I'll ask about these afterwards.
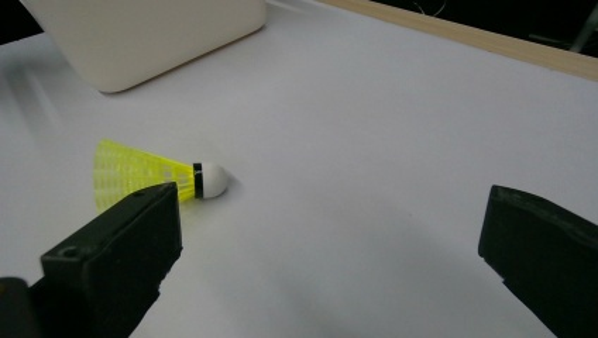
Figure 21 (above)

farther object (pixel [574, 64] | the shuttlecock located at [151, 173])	Pixel [574, 64]
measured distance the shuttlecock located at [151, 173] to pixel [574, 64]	39.6cm
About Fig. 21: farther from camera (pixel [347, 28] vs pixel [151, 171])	Pixel [347, 28]
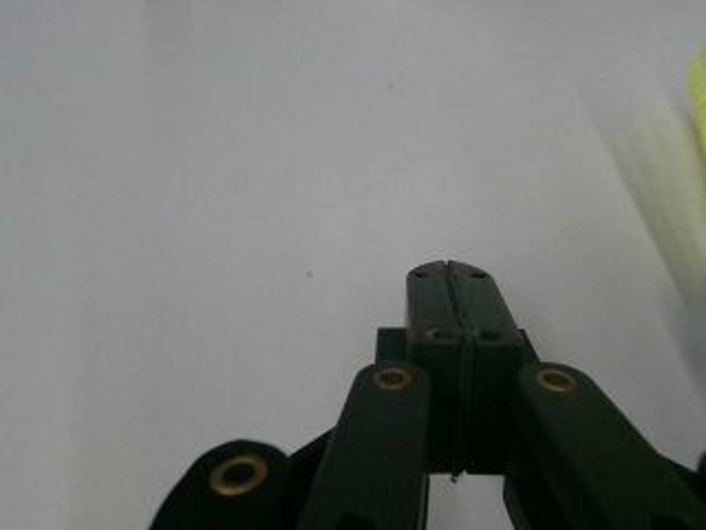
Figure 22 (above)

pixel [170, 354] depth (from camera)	14.2cm
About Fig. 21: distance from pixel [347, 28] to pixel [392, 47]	7.8cm
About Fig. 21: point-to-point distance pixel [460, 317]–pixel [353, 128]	16.1cm
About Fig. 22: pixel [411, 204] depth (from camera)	14.7cm
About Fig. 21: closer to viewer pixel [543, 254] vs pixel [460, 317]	Pixel [543, 254]
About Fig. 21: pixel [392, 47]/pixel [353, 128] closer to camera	Pixel [353, 128]
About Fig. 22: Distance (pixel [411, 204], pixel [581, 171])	5.3cm
